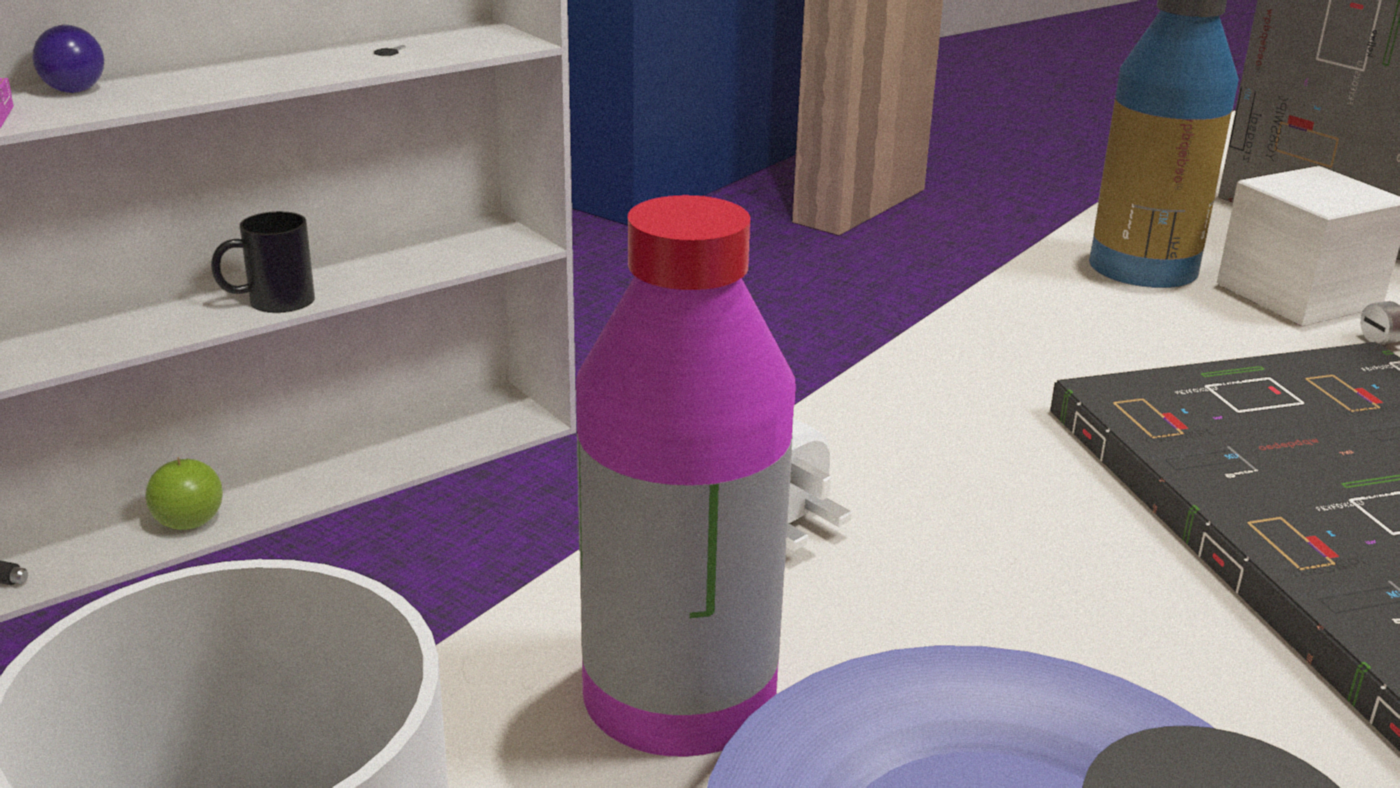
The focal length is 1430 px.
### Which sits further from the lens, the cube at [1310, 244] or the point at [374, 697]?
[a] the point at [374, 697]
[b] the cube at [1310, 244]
[b] the cube at [1310, 244]

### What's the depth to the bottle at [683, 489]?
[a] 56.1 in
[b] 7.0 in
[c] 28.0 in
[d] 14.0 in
[d] 14.0 in

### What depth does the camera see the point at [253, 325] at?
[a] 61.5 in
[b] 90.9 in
[a] 61.5 in

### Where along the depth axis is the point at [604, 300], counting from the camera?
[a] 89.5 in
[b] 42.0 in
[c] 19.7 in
[a] 89.5 in

